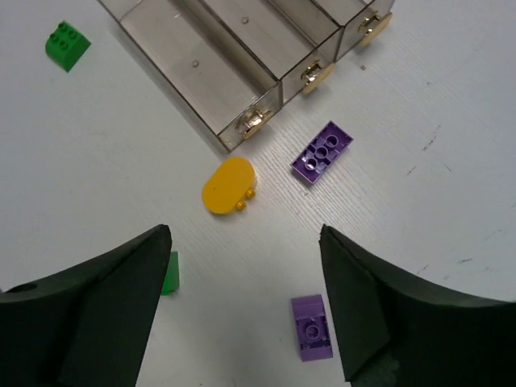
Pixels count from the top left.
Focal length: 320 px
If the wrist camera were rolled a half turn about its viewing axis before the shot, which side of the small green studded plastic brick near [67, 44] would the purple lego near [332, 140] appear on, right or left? left
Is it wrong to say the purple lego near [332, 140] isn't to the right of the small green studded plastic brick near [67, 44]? yes
